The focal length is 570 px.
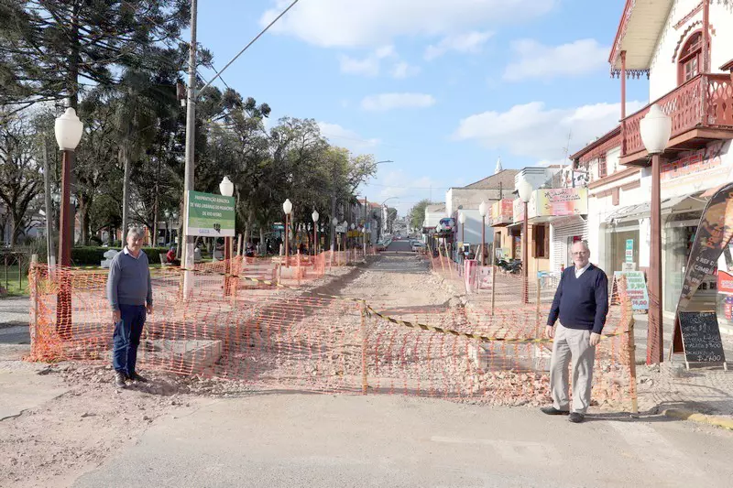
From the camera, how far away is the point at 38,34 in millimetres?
23531

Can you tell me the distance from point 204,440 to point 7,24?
79.1 feet

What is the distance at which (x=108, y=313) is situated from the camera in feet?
33.2

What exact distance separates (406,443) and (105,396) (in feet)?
9.88

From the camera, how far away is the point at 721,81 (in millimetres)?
9984

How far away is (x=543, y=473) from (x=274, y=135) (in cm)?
3714

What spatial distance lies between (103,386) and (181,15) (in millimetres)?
25968

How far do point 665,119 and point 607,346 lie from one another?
125 inches

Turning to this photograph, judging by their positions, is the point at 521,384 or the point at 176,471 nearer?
the point at 176,471

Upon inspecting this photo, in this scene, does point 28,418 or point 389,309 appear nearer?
point 28,418

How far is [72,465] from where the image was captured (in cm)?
391

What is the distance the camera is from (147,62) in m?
26.8

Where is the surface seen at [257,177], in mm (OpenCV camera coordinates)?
(-7317, -4470, 37812)

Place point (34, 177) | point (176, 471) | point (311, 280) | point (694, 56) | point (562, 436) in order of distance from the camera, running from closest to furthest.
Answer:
point (176, 471) < point (562, 436) < point (694, 56) < point (311, 280) < point (34, 177)

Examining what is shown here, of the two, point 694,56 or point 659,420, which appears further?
point 694,56

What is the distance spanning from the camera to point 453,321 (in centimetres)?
1289

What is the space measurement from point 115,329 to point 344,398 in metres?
2.45

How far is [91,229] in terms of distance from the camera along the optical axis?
55.5m

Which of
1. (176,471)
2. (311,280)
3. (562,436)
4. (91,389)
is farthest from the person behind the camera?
(311,280)

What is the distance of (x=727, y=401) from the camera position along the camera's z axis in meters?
5.77

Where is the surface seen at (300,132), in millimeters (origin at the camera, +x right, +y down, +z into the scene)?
(-4766, -8019, 40594)

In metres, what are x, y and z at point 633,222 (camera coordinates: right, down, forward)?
(6.85, -0.54, 14.51)

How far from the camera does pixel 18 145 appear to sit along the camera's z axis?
35625 millimetres
